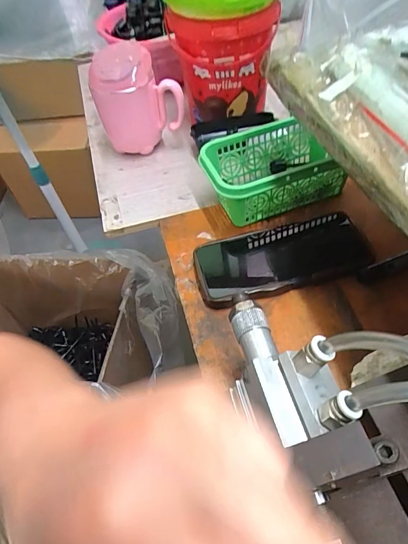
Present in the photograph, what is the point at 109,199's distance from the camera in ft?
1.547

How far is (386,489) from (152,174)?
439 millimetres

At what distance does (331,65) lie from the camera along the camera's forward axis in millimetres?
286

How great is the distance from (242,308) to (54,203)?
3.573 feet

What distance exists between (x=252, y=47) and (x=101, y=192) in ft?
0.802

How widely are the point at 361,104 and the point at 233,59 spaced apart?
261 millimetres

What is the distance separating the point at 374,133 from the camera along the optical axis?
0.757 feet

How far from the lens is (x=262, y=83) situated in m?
0.497

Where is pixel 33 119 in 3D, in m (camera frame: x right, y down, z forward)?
(-0.639, -0.536, 1.521)

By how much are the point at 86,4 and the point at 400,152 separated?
1.562 metres

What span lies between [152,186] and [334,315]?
0.289 m

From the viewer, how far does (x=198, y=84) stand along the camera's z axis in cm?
50.8

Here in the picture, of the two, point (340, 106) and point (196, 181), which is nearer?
point (340, 106)

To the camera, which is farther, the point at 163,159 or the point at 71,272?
the point at 71,272

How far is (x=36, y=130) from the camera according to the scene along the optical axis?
4.999 ft

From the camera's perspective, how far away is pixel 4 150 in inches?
60.51

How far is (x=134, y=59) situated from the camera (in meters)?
0.468

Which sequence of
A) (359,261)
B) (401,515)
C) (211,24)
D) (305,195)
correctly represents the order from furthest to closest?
(211,24) → (305,195) → (359,261) → (401,515)

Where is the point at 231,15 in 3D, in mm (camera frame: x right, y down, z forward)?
(32, -257, 434)

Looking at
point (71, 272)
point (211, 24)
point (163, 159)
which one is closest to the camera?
point (211, 24)

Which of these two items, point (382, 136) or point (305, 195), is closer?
point (382, 136)

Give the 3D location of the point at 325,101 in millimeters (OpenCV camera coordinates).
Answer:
(86, -112, 269)

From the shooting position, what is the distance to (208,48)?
0.456 m
